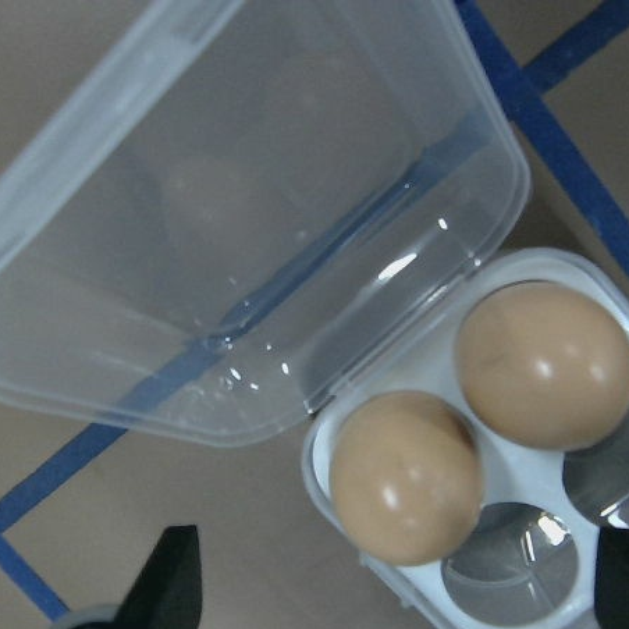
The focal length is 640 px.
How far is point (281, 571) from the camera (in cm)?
23.2
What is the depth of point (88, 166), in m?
0.202
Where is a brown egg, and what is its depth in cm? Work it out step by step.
Position in the image: (404, 476)
Endpoints: (406, 391), (406, 564)
Size in the image = 564 − 391 = 173 px
True size ≈ 4.5 cm
Distance from the camera = focal length × true size / size in the image = 640 × 4.5 / 173 = 16.6 cm
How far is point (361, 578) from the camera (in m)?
0.230
